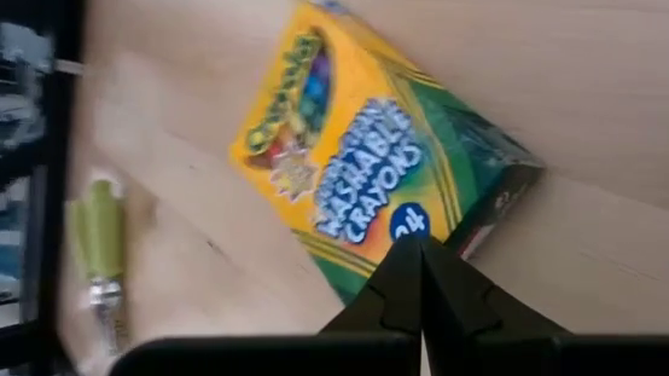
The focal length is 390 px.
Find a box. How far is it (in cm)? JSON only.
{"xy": [377, 162], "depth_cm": 12.0}
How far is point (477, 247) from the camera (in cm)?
12.4
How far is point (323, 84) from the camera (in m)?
0.134
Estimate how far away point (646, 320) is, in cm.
9.9
